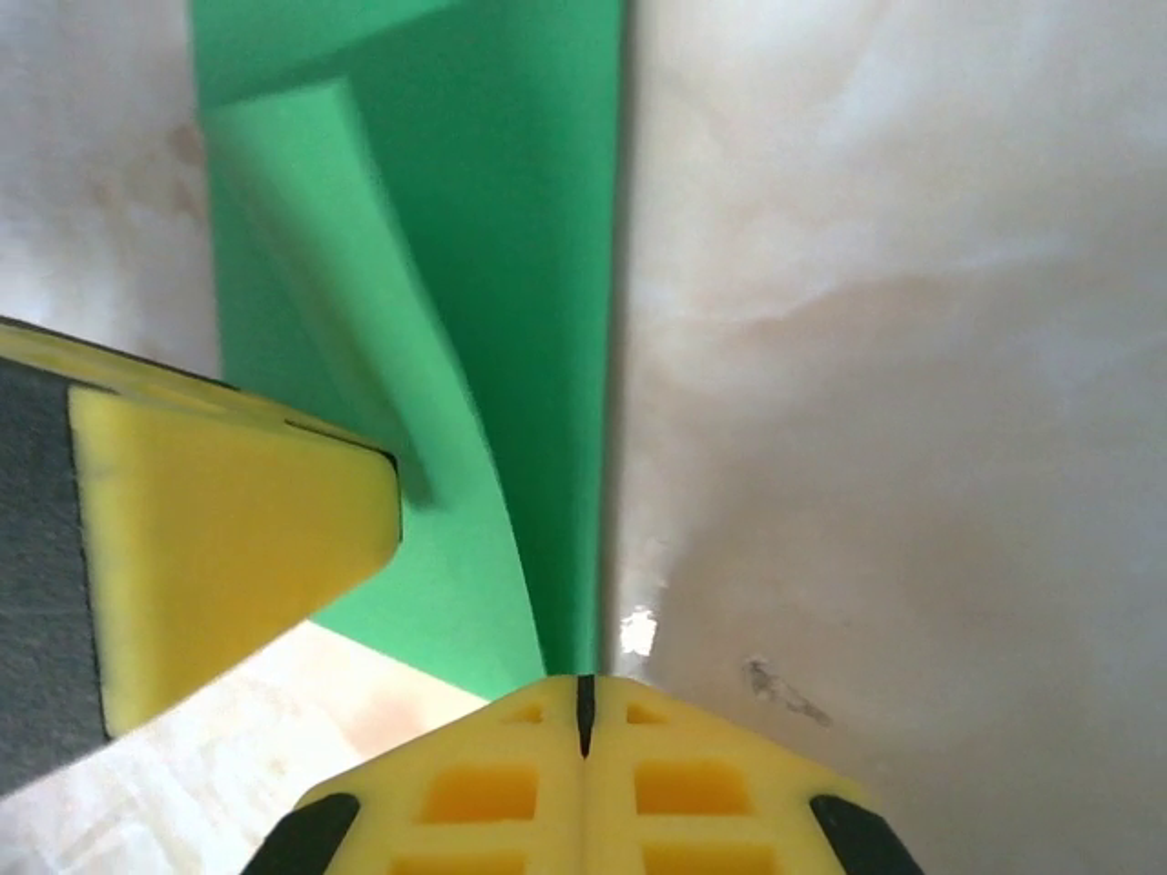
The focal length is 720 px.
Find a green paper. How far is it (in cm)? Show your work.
Position in the image: (289, 150)
Opposite edges: (302, 91), (440, 675)
Size in pixels = sqrt((440 - 302)^2 + (675 - 91)^2) = 600 px
Real size: about 9.7 cm
Depth = focal length * real size / size in pixels = 720 * 9.7 / 600 = 11.6 cm
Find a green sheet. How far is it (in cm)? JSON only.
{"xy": [484, 101], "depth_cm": 9.7}
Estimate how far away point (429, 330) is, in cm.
10.8
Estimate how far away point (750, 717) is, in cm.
9.3
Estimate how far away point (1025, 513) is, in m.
0.072
